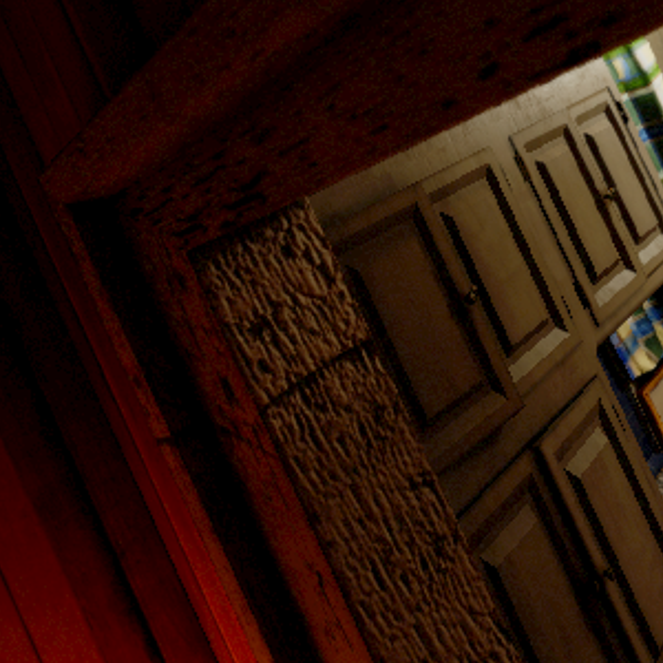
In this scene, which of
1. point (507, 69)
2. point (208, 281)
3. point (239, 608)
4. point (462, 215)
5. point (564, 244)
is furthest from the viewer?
point (564, 244)

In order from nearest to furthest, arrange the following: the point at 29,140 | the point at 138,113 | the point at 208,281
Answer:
the point at 138,113 → the point at 208,281 → the point at 29,140

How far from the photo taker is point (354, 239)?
128 centimetres

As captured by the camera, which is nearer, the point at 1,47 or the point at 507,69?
the point at 507,69

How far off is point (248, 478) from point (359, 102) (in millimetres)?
586

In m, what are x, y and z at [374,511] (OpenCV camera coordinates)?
(0.05, 0.23, 1.00)

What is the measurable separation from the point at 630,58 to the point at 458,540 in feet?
8.41

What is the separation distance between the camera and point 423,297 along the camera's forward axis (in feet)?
4.39

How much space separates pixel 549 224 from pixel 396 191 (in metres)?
0.47

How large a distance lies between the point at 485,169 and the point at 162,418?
0.94 m

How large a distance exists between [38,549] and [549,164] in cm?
138

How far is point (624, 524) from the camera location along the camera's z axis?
1623 mm

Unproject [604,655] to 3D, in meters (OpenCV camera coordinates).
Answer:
(0.51, 0.60, 1.55)

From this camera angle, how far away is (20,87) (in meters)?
1.13

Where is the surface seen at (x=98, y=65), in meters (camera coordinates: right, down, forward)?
(-0.34, -0.38, 0.94)

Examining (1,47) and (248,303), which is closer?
(248,303)

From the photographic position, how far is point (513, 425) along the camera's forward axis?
1487 mm

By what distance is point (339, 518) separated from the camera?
3.16 feet

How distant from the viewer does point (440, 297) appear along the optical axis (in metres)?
1.36

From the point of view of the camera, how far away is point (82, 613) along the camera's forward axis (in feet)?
4.59

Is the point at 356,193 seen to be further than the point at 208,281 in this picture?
Yes

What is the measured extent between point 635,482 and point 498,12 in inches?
56.6

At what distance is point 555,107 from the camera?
1.78 metres
